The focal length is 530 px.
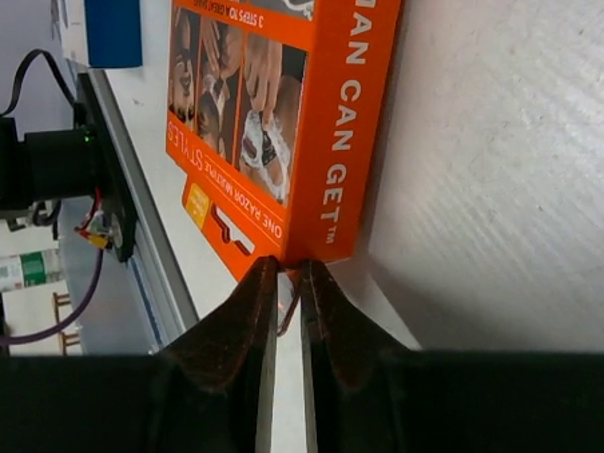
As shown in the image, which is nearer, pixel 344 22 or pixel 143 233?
pixel 344 22

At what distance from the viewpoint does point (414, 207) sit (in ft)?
0.446

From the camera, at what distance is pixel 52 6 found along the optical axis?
0.635 meters

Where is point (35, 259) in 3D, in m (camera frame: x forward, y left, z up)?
(0.960, 0.491, -0.061)

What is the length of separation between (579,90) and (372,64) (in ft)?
0.158

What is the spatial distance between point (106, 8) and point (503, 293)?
297mm

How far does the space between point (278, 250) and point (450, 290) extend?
0.148 ft

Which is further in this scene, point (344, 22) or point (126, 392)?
point (344, 22)

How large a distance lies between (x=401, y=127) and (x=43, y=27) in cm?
67.6

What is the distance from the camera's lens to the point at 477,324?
0.406 ft

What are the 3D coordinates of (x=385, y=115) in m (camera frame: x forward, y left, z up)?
(0.140, -0.022, 0.030)

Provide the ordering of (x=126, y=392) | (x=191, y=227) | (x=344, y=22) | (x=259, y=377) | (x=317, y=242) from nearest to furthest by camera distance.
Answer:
(x=126, y=392) < (x=259, y=377) < (x=344, y=22) < (x=317, y=242) < (x=191, y=227)

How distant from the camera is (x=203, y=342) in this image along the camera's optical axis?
0.084 metres

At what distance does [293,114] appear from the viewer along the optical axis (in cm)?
12.7

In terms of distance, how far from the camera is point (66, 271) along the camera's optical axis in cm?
94.3

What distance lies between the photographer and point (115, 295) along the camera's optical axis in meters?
0.543

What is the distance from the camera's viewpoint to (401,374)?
1.30 inches

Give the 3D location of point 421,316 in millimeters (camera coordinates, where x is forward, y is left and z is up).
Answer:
(140, -31, -23)

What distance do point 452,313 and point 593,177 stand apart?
4.9 cm

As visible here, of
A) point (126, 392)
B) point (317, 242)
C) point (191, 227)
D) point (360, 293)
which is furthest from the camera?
point (191, 227)

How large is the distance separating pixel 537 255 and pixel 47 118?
2.580ft

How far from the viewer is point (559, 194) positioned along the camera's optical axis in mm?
101

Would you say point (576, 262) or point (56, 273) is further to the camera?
point (56, 273)
